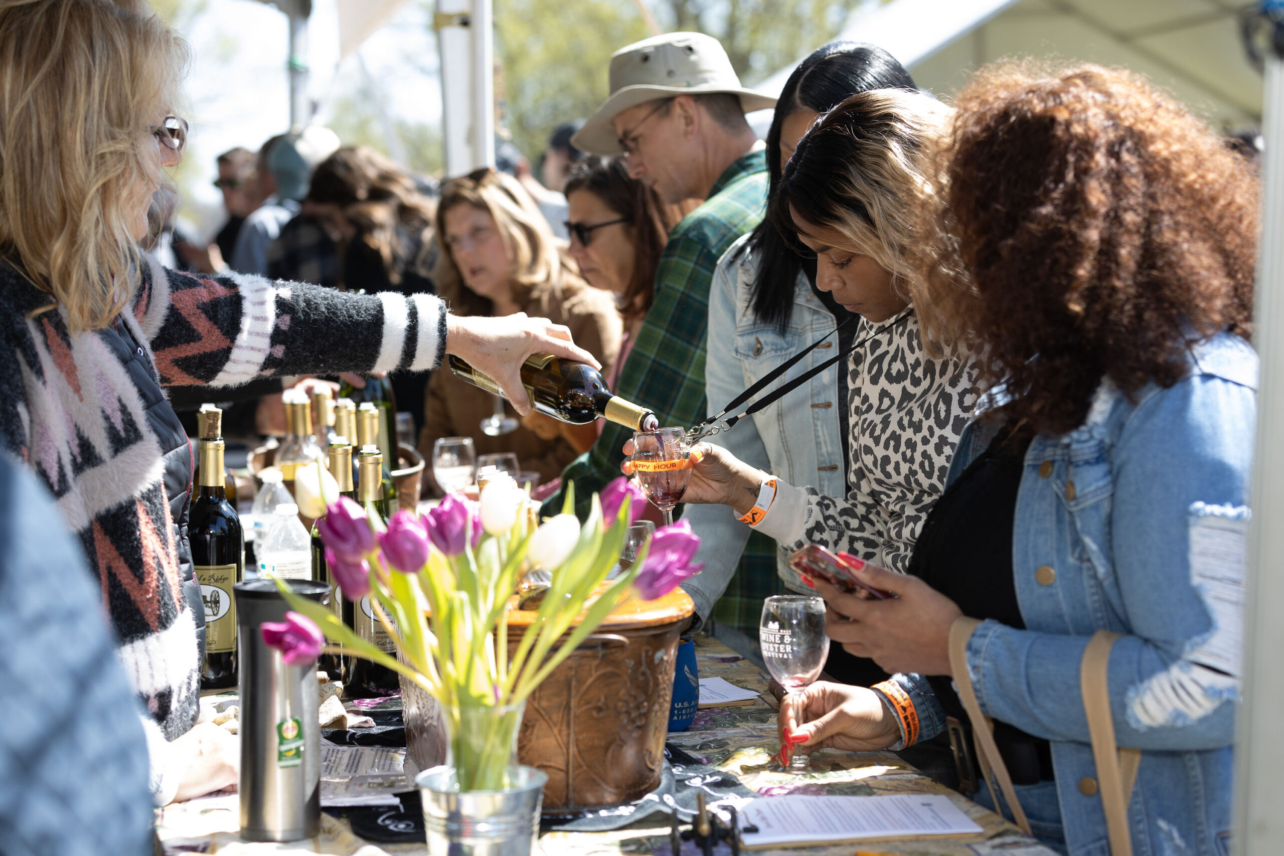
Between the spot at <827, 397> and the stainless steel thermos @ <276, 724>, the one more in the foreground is the stainless steel thermos @ <276, 724>.
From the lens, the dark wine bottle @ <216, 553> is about one hundred eighty-nine centimetres away.
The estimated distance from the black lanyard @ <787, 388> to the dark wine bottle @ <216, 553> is sixty-nine centimetres.
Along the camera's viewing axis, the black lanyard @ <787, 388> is two hundred four centimetres out.
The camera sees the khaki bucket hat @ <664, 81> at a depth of two hundred seventy-one centimetres.
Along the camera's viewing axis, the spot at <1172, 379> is one hundred forty-eight centimetres out.
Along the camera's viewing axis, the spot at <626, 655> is one hundred fifty-one centimetres out.
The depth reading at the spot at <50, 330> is one hundred fifty-one centimetres.
